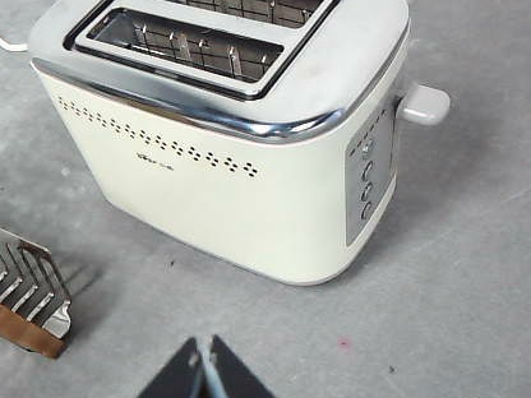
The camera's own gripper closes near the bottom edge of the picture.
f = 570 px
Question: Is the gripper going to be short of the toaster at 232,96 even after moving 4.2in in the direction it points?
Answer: yes

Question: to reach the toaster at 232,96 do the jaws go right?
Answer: yes

